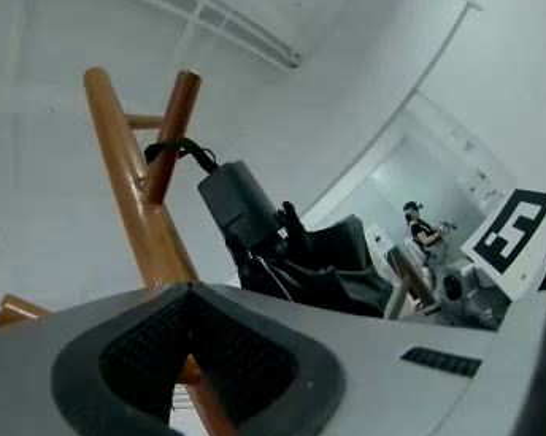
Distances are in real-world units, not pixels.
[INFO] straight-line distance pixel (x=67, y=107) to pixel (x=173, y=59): 3.7 ft
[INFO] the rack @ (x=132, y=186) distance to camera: 0.5 ft
